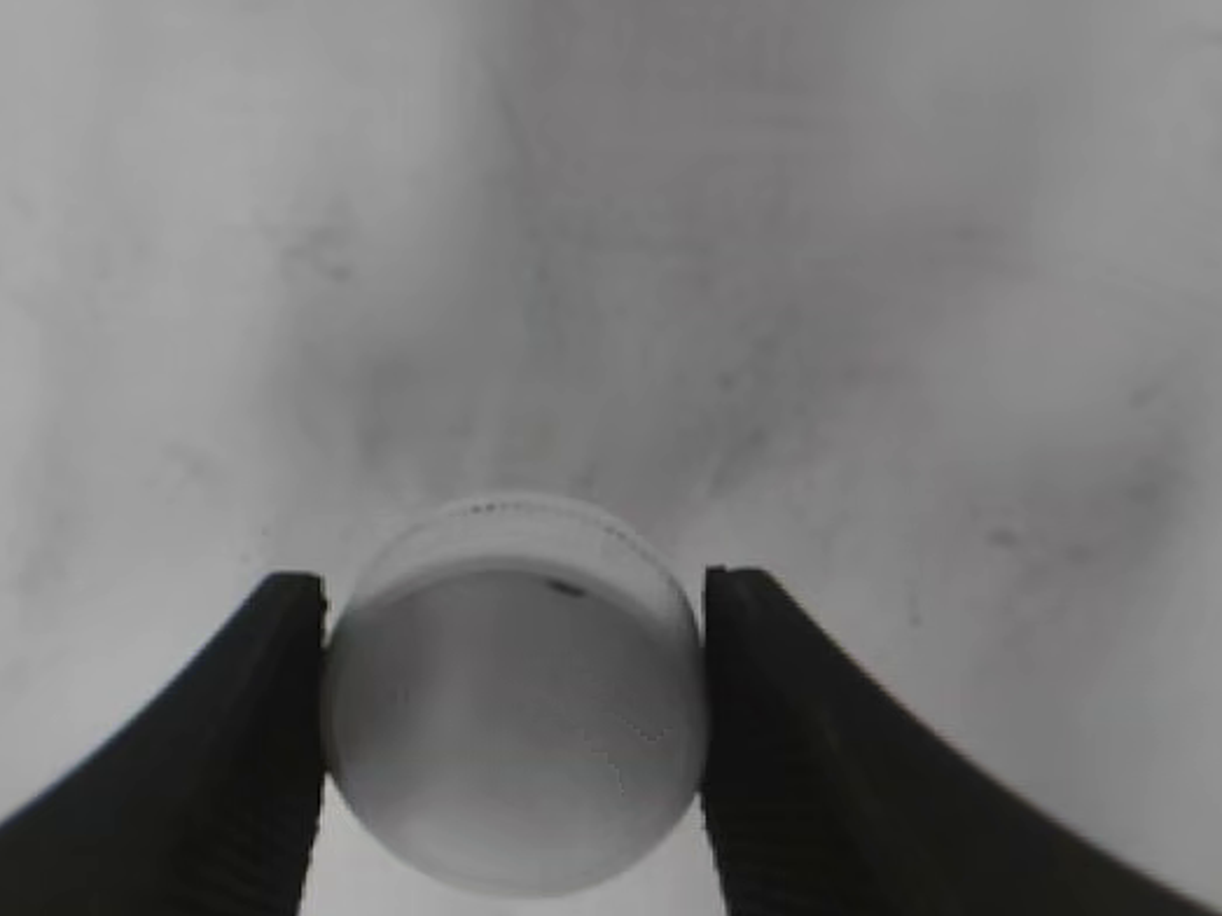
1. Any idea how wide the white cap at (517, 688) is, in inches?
Looks like 1.4 in.
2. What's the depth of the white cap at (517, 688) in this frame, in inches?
About 4.2 in from the camera.
